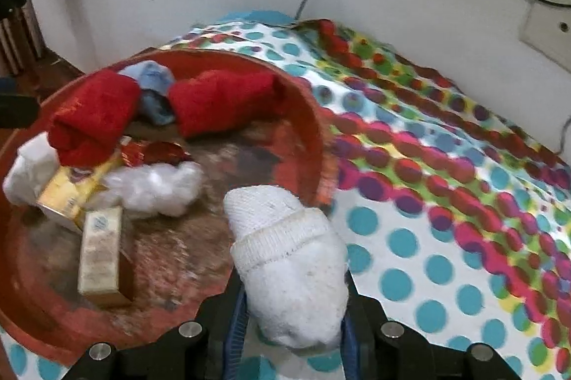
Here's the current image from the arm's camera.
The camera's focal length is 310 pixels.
If you faced the camera, which of your ears, right or left, would be nearer to the polka-dot cloth at (465, 254)? left
Would the small tan box at (101, 254) mostly fit inside a crop of the image's left half? yes
